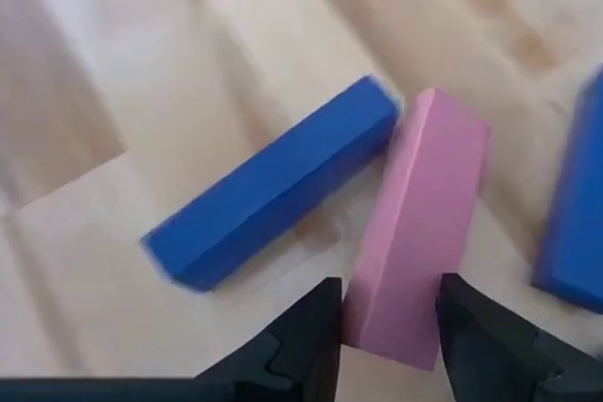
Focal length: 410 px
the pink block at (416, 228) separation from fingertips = 0.020 m.
